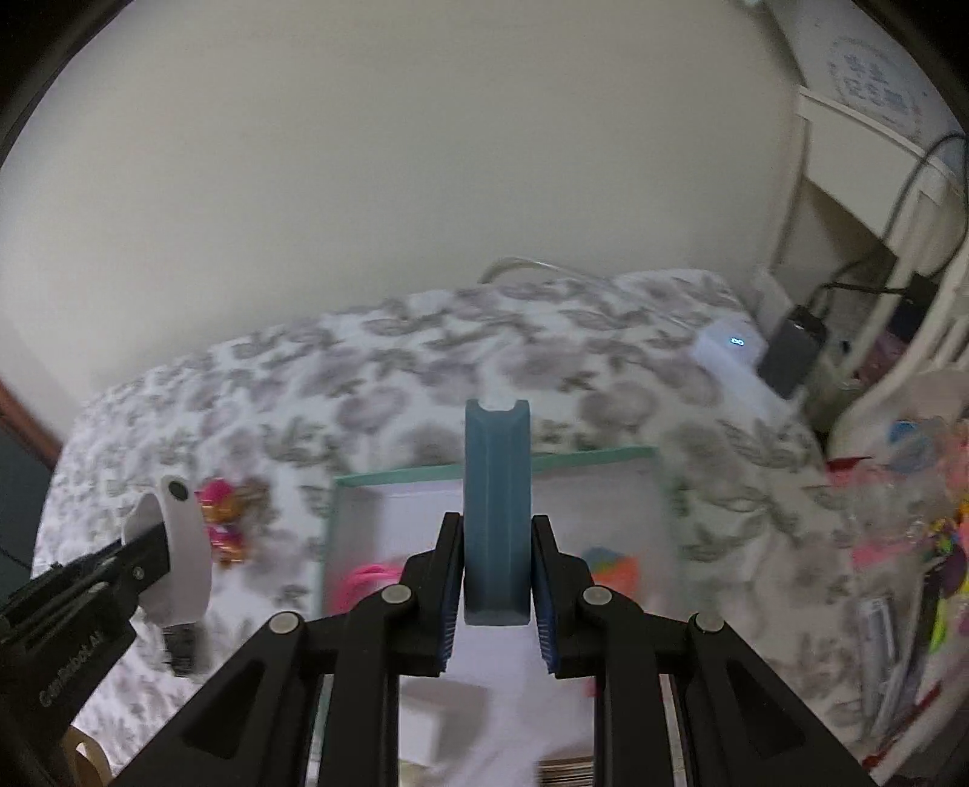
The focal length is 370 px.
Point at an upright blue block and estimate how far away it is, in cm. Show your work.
Position in the image: (497, 509)
Endpoints: (463, 513), (532, 513)
Size in pixels = 532 - 463 = 69 px
Physical size ≈ 1.8 cm
Depth = focal length * physical size / size in pixels = 370 * 1.8 / 69 = 9.7 cm
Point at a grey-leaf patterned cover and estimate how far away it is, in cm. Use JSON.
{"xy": [424, 363], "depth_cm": 34.4}
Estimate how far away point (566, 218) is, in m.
0.36
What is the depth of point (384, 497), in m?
0.27
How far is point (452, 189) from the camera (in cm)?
33.5
